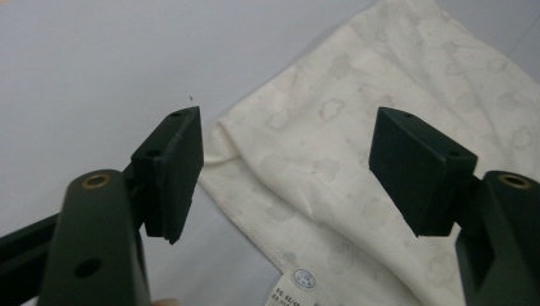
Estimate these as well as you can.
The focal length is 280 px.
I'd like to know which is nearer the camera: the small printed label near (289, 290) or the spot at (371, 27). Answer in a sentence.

That would be the small printed label near (289, 290).

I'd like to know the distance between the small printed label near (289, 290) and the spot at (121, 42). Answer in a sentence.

The distance is about 20.5 centimetres.

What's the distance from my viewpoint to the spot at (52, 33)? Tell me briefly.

Maybe 19.8 centimetres.

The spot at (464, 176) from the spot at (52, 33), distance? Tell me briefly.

Approximately 26.1 centimetres.

